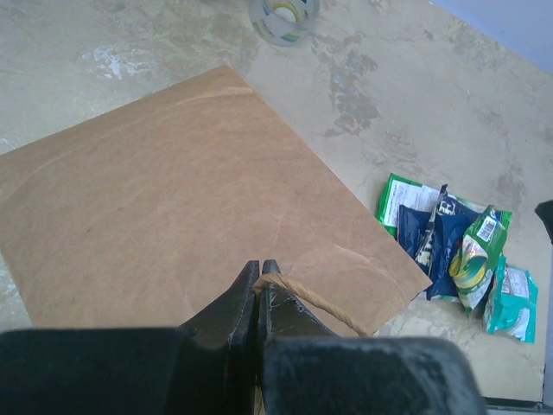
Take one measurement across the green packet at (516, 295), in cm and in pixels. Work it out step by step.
True span: about 12.5 cm
Endpoints: (507, 334), (523, 270)
Apparent span = sqrt((523 - 507)^2 + (334 - 270)^2) = 66 px
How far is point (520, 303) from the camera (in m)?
0.597
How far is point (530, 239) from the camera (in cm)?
68.6
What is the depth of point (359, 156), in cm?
54.4
